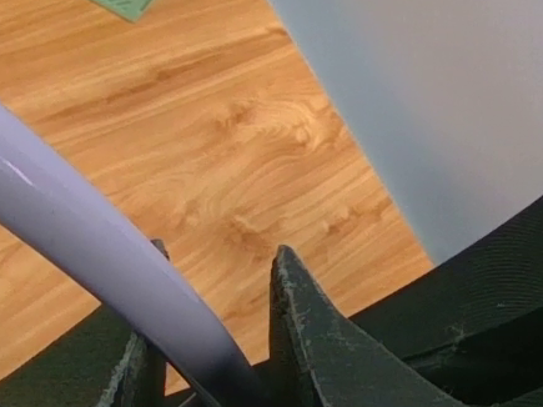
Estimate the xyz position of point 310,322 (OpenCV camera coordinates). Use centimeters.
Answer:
(0.5, 1.5, 10.7)

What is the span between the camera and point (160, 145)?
1.992 ft

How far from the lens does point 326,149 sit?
70.3cm

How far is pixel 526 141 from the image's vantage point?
0.650 meters

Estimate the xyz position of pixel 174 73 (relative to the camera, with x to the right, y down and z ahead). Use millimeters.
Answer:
(-79, -104, 640)

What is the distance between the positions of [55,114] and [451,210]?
1.151 feet

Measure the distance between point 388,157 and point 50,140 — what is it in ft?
1.029

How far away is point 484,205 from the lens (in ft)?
2.276

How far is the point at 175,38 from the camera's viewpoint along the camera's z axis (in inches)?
25.77

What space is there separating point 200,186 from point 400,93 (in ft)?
0.672

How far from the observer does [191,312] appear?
0.353ft

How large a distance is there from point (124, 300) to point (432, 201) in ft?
2.117

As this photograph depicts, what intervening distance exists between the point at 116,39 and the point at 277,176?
169mm

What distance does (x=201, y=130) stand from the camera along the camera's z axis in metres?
0.635

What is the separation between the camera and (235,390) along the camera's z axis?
0.117 metres

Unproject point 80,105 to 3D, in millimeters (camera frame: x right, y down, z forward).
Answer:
(-140, -71, 580)

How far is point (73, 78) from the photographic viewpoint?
585mm
